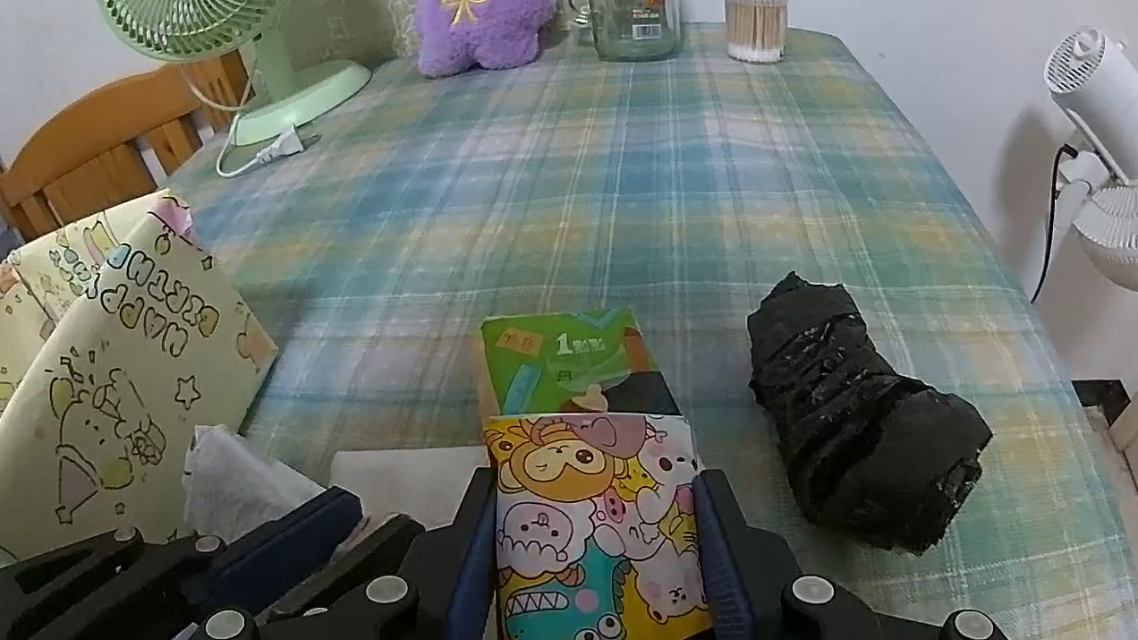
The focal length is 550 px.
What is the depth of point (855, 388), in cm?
15.3
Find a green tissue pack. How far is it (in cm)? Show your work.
Position in the image: (566, 356)
Opposite edges: (481, 364), (652, 360)
Size in the image = sqrt((652 - 481)^2 + (364 - 360)^2) = 171 px
True size: about 5.3 cm
Depth = focal length * true size / size in the image = 550 * 5.3 / 171 = 17.0 cm
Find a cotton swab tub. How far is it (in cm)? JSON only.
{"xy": [753, 19], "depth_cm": 39.7}
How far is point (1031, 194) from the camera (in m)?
0.579
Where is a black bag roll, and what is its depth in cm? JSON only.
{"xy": [862, 428], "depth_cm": 14.0}
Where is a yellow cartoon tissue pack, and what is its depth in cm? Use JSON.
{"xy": [594, 563], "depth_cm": 10.1}
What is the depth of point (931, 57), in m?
0.486
